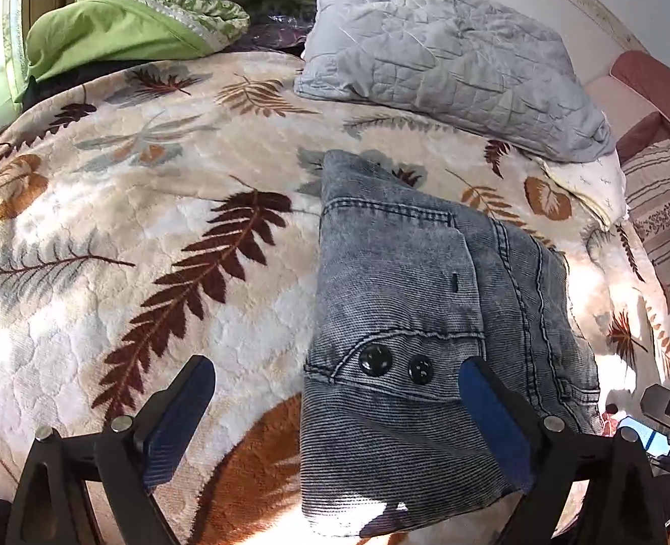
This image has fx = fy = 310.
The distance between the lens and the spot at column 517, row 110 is 42 cm.
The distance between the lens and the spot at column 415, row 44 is 38 cm.
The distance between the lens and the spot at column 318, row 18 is 42 cm.
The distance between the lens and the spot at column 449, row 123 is 48 cm.
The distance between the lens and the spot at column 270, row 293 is 19 cm.
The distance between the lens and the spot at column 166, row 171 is 24 cm.
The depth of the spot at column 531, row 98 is 40 cm.
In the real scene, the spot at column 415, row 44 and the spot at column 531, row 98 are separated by 23 cm, point to point.
